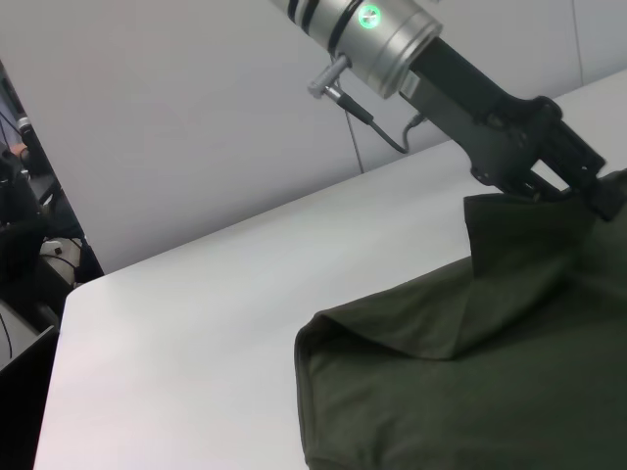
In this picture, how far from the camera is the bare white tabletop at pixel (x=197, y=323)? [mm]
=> Approx. 577 mm
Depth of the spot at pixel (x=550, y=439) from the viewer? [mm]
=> Approx. 321 mm
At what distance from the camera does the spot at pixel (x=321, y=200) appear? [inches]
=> Approx. 32.0 in
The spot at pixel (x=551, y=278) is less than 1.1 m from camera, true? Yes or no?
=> Yes
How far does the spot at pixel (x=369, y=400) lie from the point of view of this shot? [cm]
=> Approx. 39.2 cm
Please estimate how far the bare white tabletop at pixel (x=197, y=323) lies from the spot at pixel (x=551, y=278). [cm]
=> Approx. 32.4 cm
